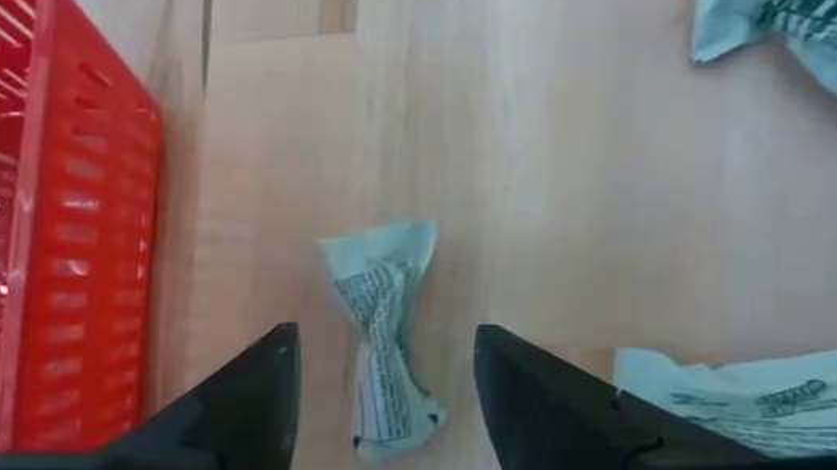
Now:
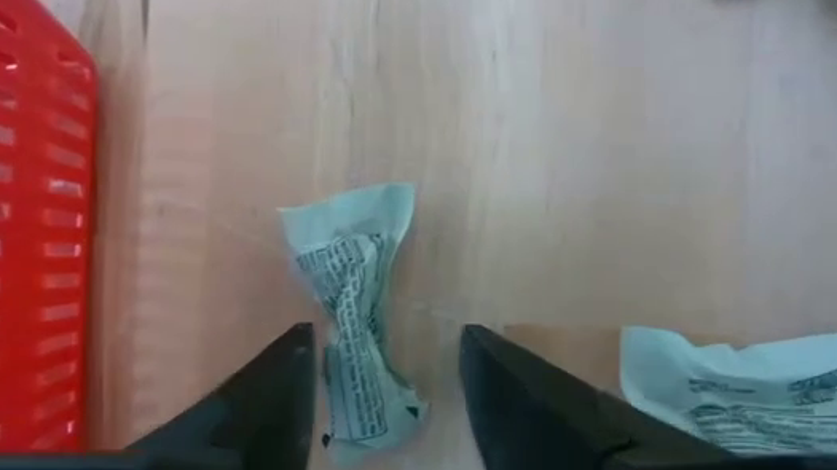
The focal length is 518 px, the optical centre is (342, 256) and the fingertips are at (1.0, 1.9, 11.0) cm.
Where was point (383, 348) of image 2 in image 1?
[408, 362]
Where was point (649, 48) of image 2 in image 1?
[638, 110]
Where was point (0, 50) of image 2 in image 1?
[96, 103]
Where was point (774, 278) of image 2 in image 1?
[746, 307]
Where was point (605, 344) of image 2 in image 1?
[601, 361]
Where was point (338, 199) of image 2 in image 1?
[371, 233]
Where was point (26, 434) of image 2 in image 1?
[97, 427]
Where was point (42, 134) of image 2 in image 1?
[120, 171]
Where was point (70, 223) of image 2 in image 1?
[137, 247]
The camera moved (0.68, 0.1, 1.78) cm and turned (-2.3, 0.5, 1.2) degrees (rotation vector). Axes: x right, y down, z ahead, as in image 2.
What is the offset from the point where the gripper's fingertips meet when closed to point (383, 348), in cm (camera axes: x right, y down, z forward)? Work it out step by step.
Same point in image 1: (408, 362)
Lens distortion: small
Corrected for the turn = (408, 362) rotated by (2.3, -0.5, -1.2) degrees = (405, 339)
Shift in x = 405 − 383 = 22 px
Pixels from centre = 405 − 342 = 63 px
Depth = (focal length × move right − pixels from centre × move ahead) / shift = (518 × 0.68 − 63 × 1.78) / 22 = (352.24 − 112.14) / 22 = 240.1 / 22 = 10.9 cm
Right of the camera = (x − centre x) × depth / focal length = (383 − 342) × 10.9 / 518 = 0.9 cm
Down from the camera = (y − centre y) × depth / focal length = (348 − 256) × 10.9 / 518 = 1.9 cm
Offset = (right, down, depth) − fingertips = (0.9, 1.9, 10.9) − (1.0, 1.9, 11.0) = (-0.1, 0.0, -0.1) cm
Is that point where the fingertips would close? yes
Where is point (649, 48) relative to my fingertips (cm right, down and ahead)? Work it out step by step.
Same point in image 1: (638, 110)
Lens distortion: small
Corrected for the turn = (638, 110) rotated by (2.3, -0.5, -1.2) degrees = (632, 82)
Shift in y = 82 − 48 = 34 px
Pixels from centre = 82 − 256 = -174 px
Depth = (focal length × move down − pixels from centre × move ahead) / shift = (518 × 0.1 − (-174) × 1.78) / 34 = (51.8 − (-309.72)) / 34 = 361.52 / 34 = 10.6 cm
Right of the camera = (x − centre x) × depth / focal length = (649 − 342) × 10.6 / 518 = 6.3 cm
Down from the camera = (y − centre y) × depth / focal length = (48 − 256) × 10.6 / 518 = -4.3 cm
Offset = (right, down, depth) − fingertips = (6.3, -4.3, 10.6) − (1.0, 1.9, 11.0) = (5.3, -6.2, -0.4) cm
Is that point where the fingertips would close? no
